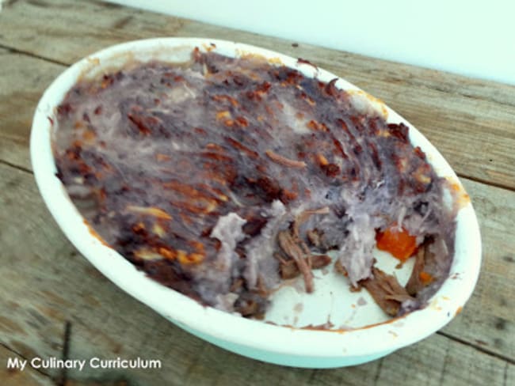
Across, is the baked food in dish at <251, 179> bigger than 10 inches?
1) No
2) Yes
1
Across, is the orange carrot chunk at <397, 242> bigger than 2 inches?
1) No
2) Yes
1
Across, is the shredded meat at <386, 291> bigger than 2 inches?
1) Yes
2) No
2
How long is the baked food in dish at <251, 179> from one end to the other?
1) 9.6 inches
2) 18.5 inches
1
